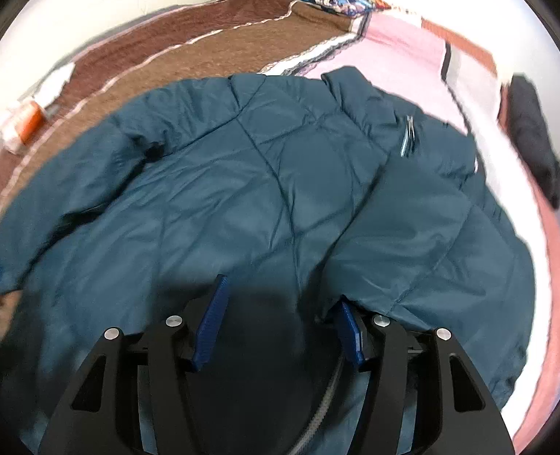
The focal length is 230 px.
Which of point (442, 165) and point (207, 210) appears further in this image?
point (442, 165)

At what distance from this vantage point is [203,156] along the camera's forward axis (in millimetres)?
156

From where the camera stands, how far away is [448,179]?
0.187m

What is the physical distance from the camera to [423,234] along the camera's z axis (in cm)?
11.6

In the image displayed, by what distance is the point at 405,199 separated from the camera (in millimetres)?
132

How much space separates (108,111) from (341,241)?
0.346 metres

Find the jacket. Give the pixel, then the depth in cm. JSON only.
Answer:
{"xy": [243, 195], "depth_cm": 14.5}

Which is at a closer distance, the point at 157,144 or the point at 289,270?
the point at 289,270

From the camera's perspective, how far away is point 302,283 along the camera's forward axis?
12.5 centimetres

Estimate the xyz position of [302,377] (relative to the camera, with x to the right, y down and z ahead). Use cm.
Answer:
(1.2, 8.0, 10.0)

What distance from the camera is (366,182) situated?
167mm

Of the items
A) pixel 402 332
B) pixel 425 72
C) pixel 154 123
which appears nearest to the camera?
pixel 402 332

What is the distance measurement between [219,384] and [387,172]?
183 mm

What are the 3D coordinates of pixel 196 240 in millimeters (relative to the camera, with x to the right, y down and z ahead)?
(-49, 8, 126)

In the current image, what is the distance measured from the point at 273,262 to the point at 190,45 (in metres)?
0.516

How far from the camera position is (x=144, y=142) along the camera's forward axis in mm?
144

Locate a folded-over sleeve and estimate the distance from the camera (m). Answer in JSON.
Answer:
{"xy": [426, 247], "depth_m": 0.112}

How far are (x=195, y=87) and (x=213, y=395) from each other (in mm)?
260

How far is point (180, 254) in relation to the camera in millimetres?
120
